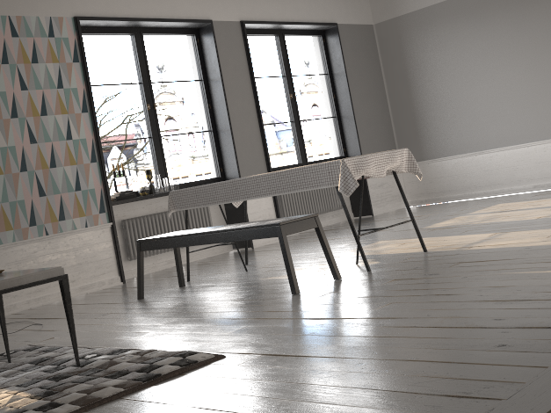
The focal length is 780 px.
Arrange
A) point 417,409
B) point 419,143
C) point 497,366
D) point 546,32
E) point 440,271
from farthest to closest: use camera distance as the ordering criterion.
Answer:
point 419,143, point 546,32, point 440,271, point 497,366, point 417,409

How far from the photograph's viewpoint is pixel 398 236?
7.26 meters

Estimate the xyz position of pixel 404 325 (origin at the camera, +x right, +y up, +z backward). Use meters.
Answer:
(0.57, -0.52, -3.49)

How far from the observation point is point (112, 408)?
296cm

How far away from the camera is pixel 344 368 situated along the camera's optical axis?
9.68 feet

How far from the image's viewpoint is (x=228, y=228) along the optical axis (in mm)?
5390

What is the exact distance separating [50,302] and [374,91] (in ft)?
18.9

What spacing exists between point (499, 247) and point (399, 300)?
5.23 ft

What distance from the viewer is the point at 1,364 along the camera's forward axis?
13.8 ft

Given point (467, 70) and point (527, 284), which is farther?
point (467, 70)

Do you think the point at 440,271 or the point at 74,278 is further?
the point at 74,278

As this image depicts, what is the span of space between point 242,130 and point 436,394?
21.7 feet

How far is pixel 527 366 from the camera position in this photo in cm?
259

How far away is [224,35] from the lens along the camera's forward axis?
8.82 meters

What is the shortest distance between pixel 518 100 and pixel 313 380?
304 inches

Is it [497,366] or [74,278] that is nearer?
[497,366]

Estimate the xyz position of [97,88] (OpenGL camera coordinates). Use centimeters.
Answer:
(-1033, 687, -4446)

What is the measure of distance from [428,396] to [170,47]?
4809 cm

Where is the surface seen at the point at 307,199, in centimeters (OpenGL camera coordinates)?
(39, 9, -982)

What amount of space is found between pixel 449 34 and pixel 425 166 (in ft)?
5.93

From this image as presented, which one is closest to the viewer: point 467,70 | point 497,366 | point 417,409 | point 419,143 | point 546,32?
point 417,409

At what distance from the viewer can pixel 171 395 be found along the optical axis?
2982 millimetres

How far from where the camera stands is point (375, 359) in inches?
118
